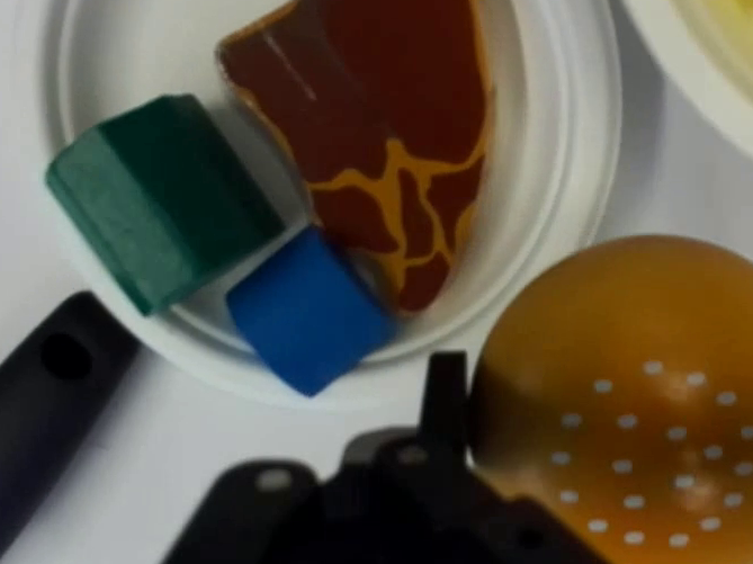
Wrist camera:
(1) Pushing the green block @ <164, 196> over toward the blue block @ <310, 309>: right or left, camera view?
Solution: Right
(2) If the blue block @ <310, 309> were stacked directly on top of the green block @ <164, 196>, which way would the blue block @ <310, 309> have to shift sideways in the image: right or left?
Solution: Left
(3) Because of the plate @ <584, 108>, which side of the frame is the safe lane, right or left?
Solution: Left
